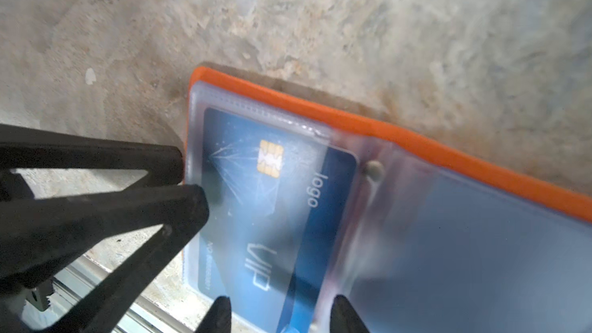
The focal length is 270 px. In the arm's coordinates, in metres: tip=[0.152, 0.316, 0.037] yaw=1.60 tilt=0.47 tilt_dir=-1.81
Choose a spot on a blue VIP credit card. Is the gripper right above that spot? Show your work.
Blue VIP credit card: pixel (259, 215)
Spot straight below the gripper: (291, 278)
Gap right in the image ≈ -0.014 m
Gap up in the image ≈ 0.024 m
Image right, in the arm's axes = (cos(yaw), sin(yaw)) = (cos(1.60), sin(1.60)) = (-0.029, 1.000)
Image up, in the arm's axes = (-sin(yaw), cos(yaw)) = (-1.000, -0.029)
Move = gap right × image right + gap up × image up = -0.014 × (-0.029, 1.000) + 0.024 × (-1.000, -0.029) = (-0.024, -0.015) m
New position = tip + move = (0.152, 0.316) + (-0.024, -0.015) = (0.128, 0.301) m
Distance to move = √((-0.024)² + (-0.015)²) = 0.028 m
Lined up (within 0.02 m)? 0.028 ≥ 0.02, so no
